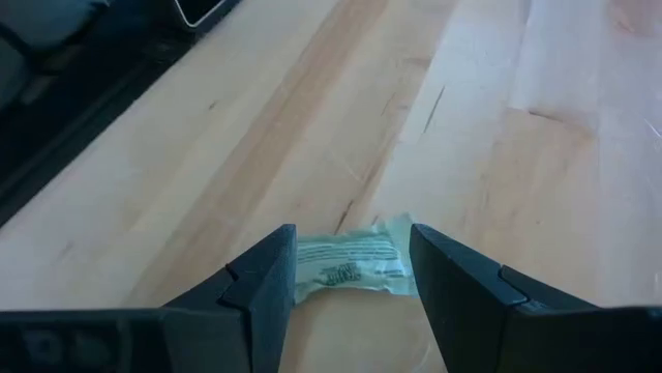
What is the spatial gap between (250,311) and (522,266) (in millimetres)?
109

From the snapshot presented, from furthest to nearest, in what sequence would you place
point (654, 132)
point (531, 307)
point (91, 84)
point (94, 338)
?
point (91, 84), point (654, 132), point (531, 307), point (94, 338)

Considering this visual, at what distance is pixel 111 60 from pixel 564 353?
25.3 cm

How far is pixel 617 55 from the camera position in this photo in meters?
0.194

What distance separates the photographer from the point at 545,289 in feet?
0.208

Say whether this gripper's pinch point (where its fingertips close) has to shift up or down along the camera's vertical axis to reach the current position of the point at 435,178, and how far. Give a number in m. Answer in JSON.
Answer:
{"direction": "up", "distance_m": 0.021}

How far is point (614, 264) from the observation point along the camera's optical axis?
12.6cm

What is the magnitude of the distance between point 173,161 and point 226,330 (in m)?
0.126

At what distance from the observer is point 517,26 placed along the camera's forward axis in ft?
0.699

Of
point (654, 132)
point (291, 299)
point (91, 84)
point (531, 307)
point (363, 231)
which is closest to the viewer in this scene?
point (531, 307)

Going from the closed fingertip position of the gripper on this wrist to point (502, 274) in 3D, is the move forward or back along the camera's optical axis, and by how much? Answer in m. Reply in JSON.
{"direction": "back", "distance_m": 0.039}

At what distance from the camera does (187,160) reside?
16.0 cm

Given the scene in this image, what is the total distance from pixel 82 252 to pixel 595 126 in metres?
0.240

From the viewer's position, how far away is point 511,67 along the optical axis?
191mm

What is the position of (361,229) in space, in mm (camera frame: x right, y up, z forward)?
(13, -18, 137)

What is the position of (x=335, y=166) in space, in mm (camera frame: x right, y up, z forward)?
(3, 9, 155)

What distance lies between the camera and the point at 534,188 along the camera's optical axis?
14.6cm

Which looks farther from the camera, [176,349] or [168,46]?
[168,46]

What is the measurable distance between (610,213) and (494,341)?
115 mm

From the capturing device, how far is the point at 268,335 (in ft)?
0.248

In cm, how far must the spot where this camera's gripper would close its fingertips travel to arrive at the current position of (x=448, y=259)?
3.5

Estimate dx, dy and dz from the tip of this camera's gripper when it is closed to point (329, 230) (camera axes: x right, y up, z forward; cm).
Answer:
(-1.0, 0.0, 2.8)

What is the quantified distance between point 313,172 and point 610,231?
0.124m

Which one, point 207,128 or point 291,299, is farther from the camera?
point 207,128

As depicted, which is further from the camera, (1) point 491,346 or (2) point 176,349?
(1) point 491,346

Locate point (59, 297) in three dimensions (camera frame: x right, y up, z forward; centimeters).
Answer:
(-10.1, -4.2, 12.5)

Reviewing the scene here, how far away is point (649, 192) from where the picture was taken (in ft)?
0.470
